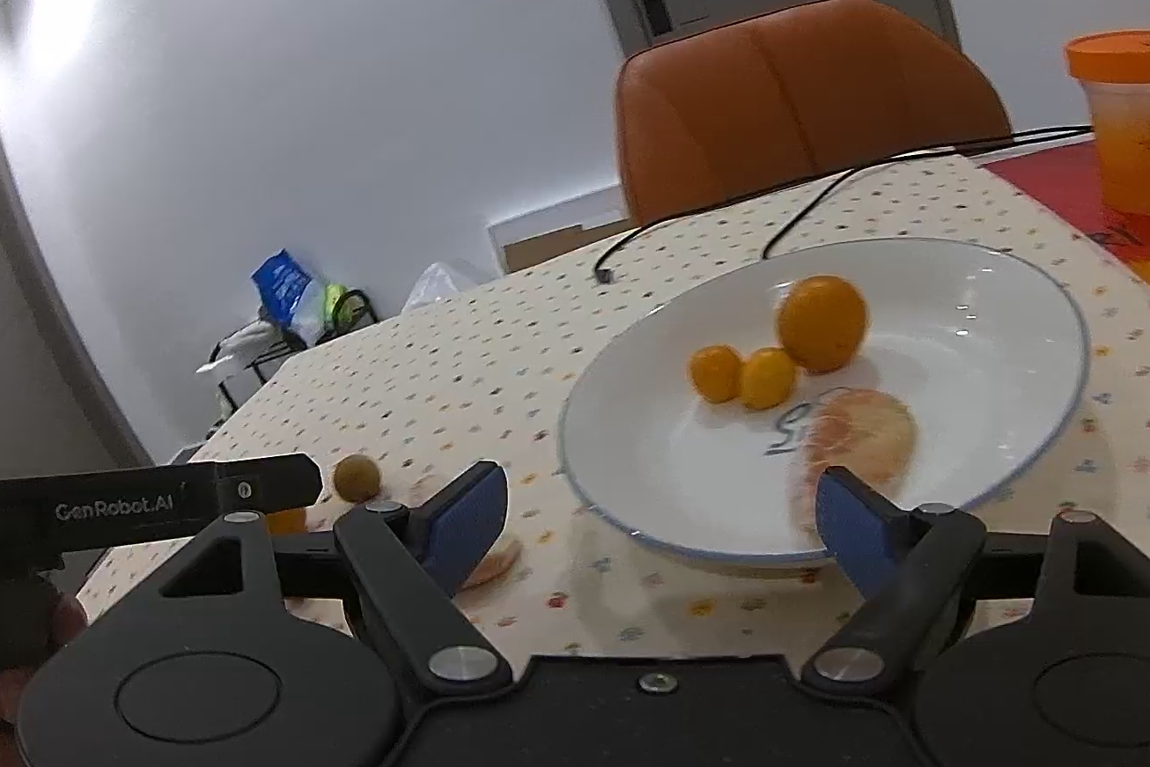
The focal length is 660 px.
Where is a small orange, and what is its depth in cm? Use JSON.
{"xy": [822, 318], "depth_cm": 26.8}
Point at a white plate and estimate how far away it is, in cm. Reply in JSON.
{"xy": [979, 342], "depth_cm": 25.3}
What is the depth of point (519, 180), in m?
1.78
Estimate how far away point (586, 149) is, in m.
1.73
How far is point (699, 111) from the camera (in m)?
0.67
